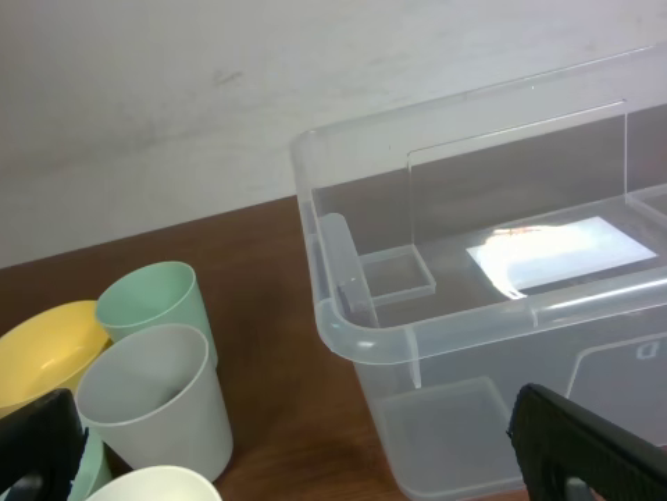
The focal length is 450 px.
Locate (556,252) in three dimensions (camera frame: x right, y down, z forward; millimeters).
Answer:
(190, 2, 399)

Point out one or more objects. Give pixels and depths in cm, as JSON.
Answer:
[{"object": "container", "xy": [439, 117], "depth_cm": 38.3}]

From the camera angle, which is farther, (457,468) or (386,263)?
(386,263)

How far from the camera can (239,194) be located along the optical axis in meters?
0.607

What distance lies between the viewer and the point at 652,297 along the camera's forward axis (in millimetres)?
172

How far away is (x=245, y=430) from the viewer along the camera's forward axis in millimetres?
304

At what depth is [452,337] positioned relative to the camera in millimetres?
173

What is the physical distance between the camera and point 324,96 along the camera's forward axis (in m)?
0.561

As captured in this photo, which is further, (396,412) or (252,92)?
(252,92)

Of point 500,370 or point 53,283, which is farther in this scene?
point 53,283

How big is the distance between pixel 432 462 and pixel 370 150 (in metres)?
0.252

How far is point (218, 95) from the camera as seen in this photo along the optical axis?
21.35 inches

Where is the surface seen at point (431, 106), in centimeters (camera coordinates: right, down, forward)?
(8.0, -11.9, 37.8)

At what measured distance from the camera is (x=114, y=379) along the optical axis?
0.856ft

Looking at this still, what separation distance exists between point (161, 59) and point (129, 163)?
0.138m

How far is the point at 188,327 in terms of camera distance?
273 mm

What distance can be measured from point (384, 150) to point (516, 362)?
24.2 centimetres

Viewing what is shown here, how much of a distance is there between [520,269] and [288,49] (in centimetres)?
35.7
